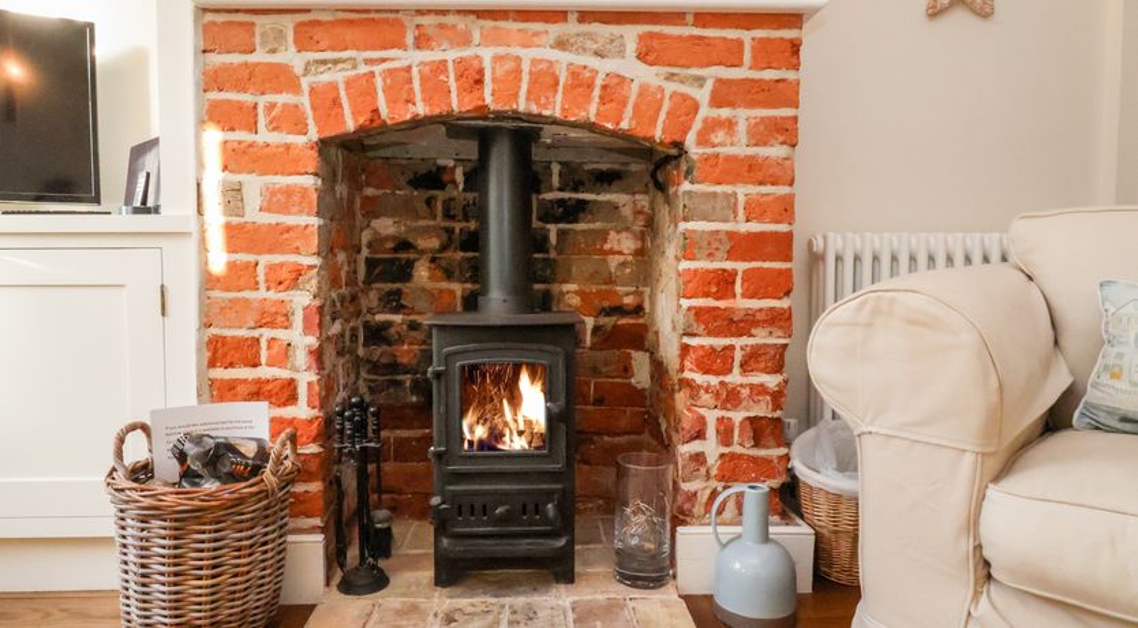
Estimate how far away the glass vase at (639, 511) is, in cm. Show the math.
Endpoints: (642, 451), (642, 589)
Physical span ≈ 35.6 cm
Span in pixels = 589 - 451 = 138 px
Focal length ≈ 760 px
Distance from the camera = focal length · physical span / span in pixels = 760 · 35.6 / 138 = 196.1 cm
